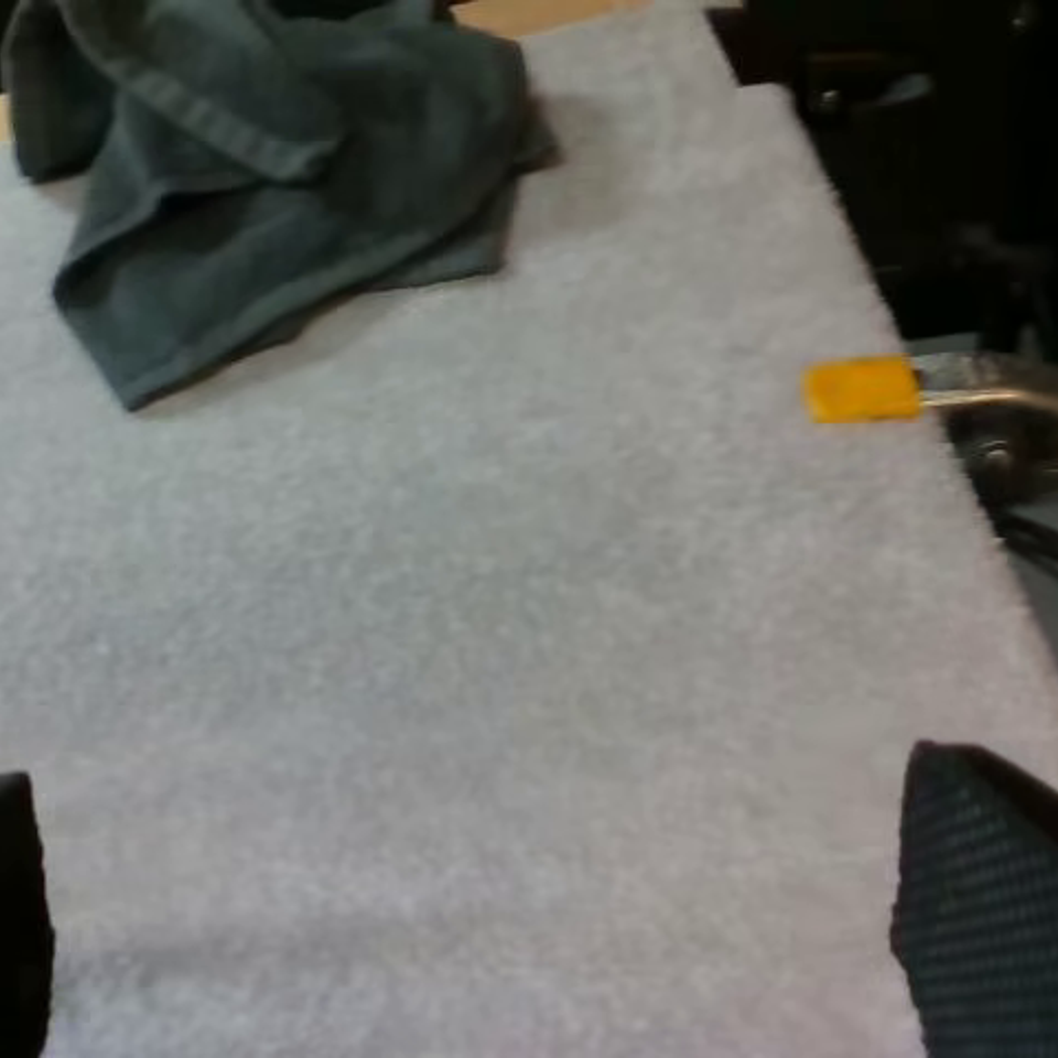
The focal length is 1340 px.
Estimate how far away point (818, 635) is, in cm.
40.0
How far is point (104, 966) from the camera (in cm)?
36.8
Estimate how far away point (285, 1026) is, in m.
0.348
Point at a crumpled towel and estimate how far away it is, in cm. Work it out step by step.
Location: (274, 179)
Edge pixels: (82, 204), (527, 83)
Apparent size = sqrt((527 - 82)^2 + (204 - 83)^2) = 461 px
Real size ≈ 19.7 cm
Distance from the camera = focal length * real size / apparent size = 1340 * 19.7 / 461 = 57.3 cm
